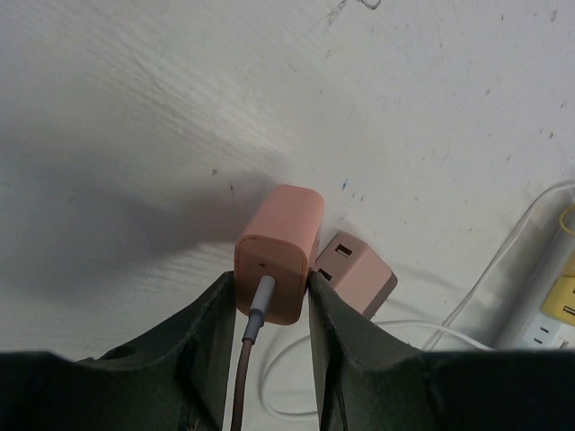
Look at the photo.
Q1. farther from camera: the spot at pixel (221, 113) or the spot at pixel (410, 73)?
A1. It would be the spot at pixel (410, 73).

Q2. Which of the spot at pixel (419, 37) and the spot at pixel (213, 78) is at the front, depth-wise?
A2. Going with the spot at pixel (213, 78).

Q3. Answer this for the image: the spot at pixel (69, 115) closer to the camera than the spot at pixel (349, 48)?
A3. Yes

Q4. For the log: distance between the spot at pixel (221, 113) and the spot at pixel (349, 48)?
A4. About 7.2 cm apart.

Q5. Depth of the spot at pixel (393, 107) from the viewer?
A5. The camera is 19.9 cm from the spot at pixel (393, 107).

